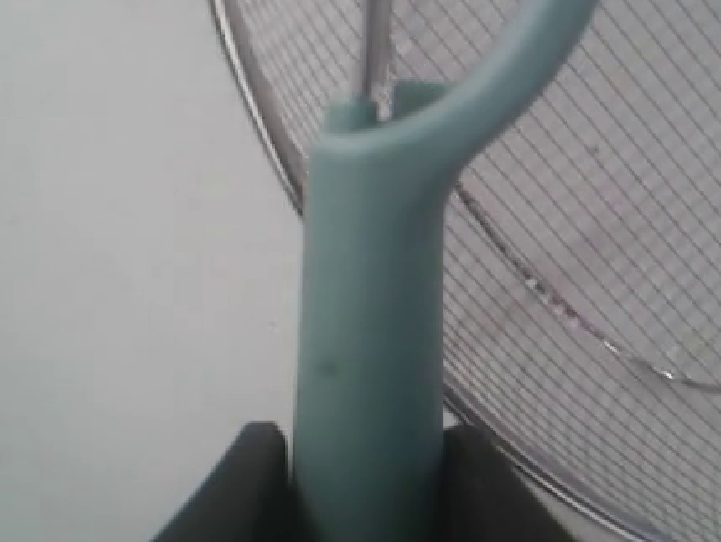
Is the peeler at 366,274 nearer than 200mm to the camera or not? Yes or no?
Yes.
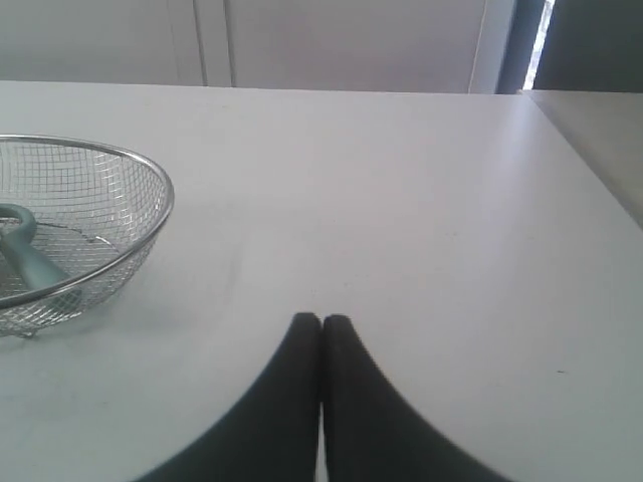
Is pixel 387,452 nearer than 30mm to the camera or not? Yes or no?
No.
